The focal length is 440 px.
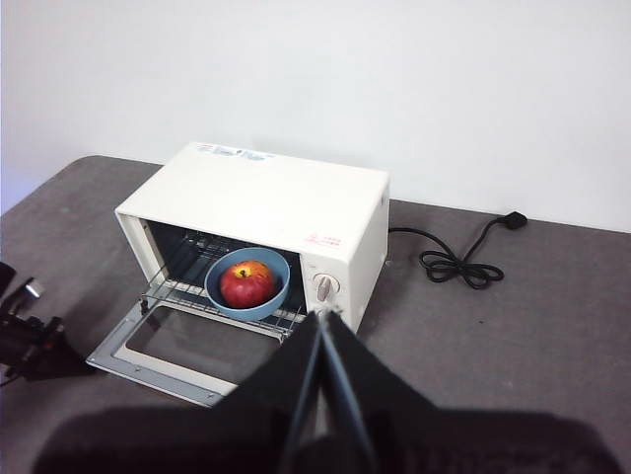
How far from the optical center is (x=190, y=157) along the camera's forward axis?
0.742 m

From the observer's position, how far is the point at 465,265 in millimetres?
776

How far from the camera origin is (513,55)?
0.701m

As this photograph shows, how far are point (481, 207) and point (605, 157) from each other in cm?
23.2

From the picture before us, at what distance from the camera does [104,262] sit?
33.71 inches

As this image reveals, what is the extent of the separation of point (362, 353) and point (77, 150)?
1.272 metres

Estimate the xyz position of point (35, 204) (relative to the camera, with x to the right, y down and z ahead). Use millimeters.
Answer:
(-648, -69, 1007)

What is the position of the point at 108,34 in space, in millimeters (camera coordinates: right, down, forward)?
(-431, -405, 897)

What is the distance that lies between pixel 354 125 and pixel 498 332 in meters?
0.458

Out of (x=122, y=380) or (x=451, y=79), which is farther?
(x=451, y=79)

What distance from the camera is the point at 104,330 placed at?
0.735m

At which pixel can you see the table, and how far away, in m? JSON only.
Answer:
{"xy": [513, 327], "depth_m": 0.703}

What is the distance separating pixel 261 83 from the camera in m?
0.870

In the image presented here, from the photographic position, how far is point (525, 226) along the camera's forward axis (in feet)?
2.890

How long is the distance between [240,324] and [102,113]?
664mm

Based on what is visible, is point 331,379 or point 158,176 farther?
point 158,176

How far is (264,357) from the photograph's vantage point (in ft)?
2.242
